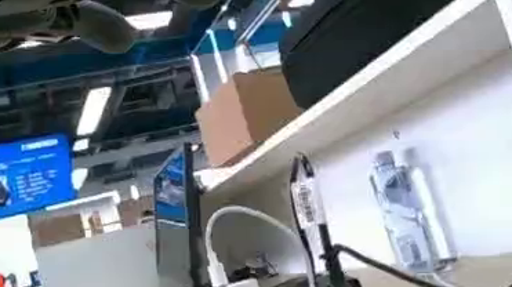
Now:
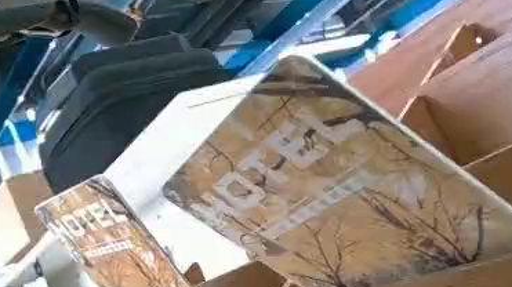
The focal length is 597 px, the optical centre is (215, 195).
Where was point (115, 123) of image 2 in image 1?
[390, 8]
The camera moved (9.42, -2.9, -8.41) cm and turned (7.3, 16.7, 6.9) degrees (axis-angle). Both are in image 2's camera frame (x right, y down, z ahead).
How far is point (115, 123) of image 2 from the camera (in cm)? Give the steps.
In image 1: (390, 8)
Lens distortion: small
Without the rotation = (390, 8) rotated by (-7.3, -16.7, -6.9) degrees = (191, 86)
Shift in x = 191 - 115 = 76 px
Pixels from centre = 191 - 215 = -24 px
Depth = (focal length * move right - pixels from centre * move ahead) / shift = (597 * 9.42 - (-24) * (-8.41)) / 76 = (5623.74 - 201.84) / 76 = 5421.9 / 76 = 71.3 cm
